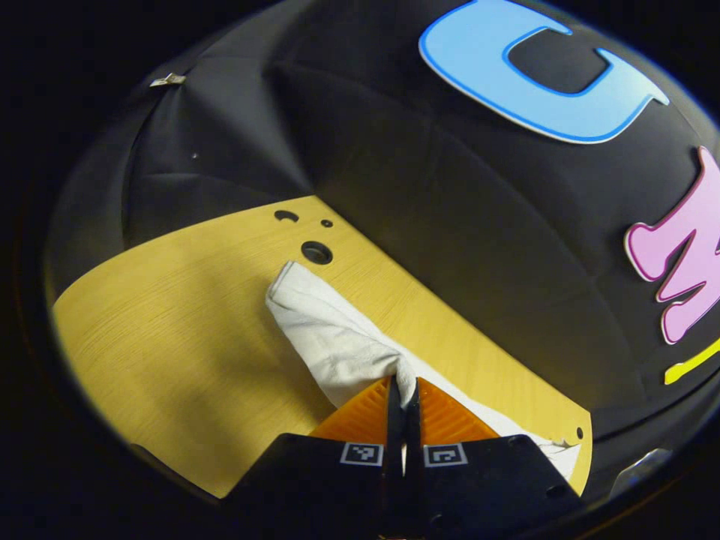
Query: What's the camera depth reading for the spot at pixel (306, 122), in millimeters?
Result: approximately 341 millimeters
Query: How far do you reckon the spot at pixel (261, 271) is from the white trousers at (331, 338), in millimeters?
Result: approximately 197 millimeters
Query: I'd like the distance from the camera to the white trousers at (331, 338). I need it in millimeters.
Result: approximately 161 millimeters
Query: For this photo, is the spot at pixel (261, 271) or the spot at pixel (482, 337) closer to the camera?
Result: the spot at pixel (261, 271)
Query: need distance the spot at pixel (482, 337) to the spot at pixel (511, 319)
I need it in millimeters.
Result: approximately 85 millimeters
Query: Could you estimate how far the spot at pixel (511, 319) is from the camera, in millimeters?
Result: approximately 354 millimeters
